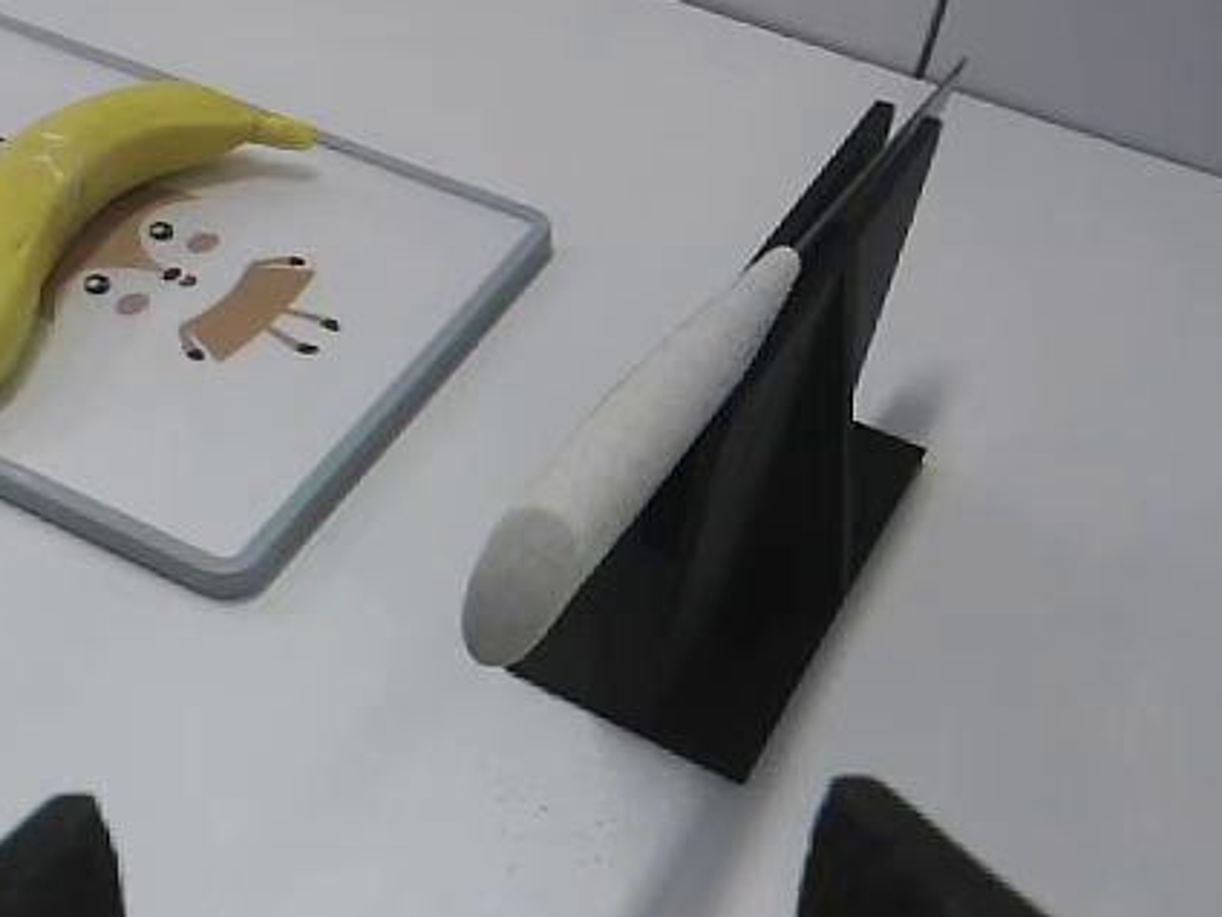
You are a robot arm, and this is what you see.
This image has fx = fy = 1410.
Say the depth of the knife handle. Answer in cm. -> 27.5
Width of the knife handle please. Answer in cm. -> 2.0
